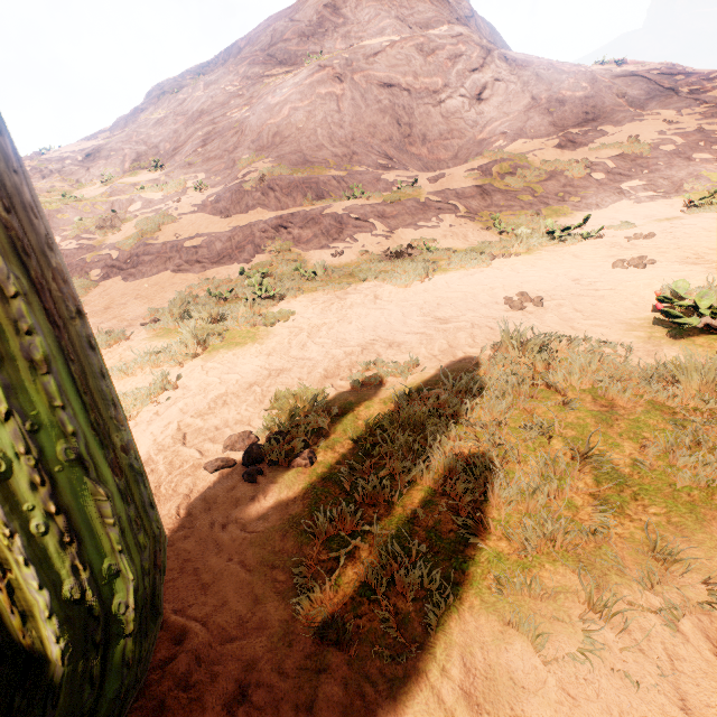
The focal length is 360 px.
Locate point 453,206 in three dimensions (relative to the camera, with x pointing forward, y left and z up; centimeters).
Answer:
(1243, -328, 526)

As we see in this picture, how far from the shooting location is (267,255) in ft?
38.1

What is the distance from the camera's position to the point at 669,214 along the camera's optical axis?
10.3 metres

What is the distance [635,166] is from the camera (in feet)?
42.7

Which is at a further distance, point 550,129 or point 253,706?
point 550,129

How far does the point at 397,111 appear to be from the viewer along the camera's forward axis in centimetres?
1869

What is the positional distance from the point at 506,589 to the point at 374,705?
604 mm

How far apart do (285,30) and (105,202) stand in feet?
79.1

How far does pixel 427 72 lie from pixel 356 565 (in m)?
24.3

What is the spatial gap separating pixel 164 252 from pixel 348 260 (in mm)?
6683

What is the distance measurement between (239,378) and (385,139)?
17938mm

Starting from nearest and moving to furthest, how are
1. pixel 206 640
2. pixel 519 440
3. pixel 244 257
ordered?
pixel 206 640
pixel 519 440
pixel 244 257

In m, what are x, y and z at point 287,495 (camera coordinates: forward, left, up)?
(2.14, 0.42, -0.82)

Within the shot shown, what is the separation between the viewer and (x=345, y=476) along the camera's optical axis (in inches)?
83.8

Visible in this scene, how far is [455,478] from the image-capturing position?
1.93 metres

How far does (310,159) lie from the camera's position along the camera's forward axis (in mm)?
16453

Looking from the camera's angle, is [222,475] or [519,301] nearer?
[222,475]

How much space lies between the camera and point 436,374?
3307 millimetres

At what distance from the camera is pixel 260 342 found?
5.03 metres

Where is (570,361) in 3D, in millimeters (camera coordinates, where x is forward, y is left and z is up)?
(2943, -1743, -23)

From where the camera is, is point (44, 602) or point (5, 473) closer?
point (5, 473)

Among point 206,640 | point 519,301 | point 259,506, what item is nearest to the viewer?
point 206,640

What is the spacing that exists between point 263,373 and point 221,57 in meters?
44.3
